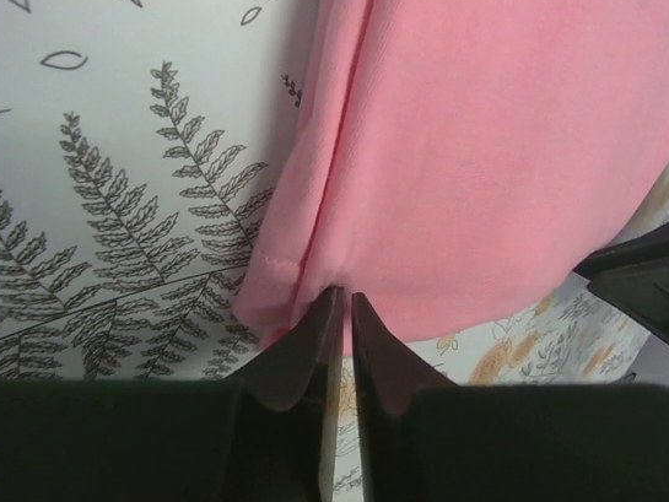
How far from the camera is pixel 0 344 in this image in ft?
0.33

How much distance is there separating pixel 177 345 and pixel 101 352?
0.02m

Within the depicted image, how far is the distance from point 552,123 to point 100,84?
139 millimetres

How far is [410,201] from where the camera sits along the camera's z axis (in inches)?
5.50

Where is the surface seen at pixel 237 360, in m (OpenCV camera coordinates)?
(-0.029, 0.033, 0.147)

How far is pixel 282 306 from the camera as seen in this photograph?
13.4cm

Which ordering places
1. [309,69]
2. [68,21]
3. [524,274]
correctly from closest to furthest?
[68,21] → [309,69] → [524,274]

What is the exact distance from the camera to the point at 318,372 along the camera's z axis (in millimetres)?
89

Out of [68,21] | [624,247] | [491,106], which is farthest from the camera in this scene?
[624,247]

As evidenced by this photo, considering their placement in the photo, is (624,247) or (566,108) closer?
(566,108)

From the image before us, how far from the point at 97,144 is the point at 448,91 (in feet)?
0.28

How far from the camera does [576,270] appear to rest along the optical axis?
0.27 meters

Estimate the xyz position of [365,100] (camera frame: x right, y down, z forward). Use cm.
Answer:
(0.7, -3.5, 11.1)

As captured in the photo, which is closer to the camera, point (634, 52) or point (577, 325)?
point (634, 52)

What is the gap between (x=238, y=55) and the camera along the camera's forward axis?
100 millimetres

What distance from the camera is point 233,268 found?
0.420 feet

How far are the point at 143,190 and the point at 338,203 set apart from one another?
45 mm

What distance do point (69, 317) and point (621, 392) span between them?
4.21 inches

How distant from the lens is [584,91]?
0.533 feet

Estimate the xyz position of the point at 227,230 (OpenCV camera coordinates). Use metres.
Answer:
(-0.027, -0.005, 0.121)

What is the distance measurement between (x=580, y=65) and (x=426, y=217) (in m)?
0.07

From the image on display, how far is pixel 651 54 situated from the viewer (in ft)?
0.58

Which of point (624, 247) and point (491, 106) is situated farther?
point (624, 247)
